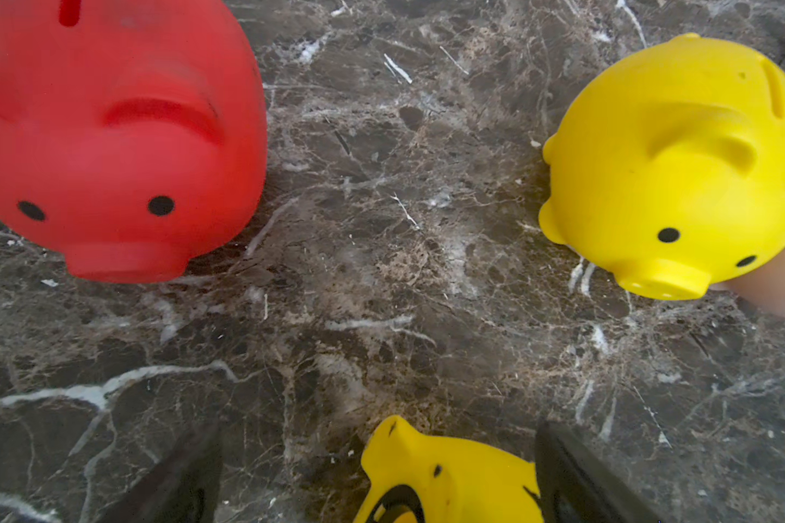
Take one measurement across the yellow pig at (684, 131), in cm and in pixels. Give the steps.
True size ≈ 10.4 cm
Edge pixels: (648, 48), (746, 271)
Apparent size = √((746 - 648)² + (271 - 48)²) = 244 px
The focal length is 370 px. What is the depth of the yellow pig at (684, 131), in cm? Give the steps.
Distance from the camera = focal length × true size / apparent size = 370 × 10.4 / 244 = 15.8 cm
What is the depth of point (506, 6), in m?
0.279
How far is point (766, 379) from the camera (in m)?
0.226
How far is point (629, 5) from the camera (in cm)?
30.2
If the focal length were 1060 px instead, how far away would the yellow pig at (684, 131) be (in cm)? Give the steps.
Distance from the camera = focal length × true size / apparent size = 1060 × 10.4 / 244 = 45.2 cm
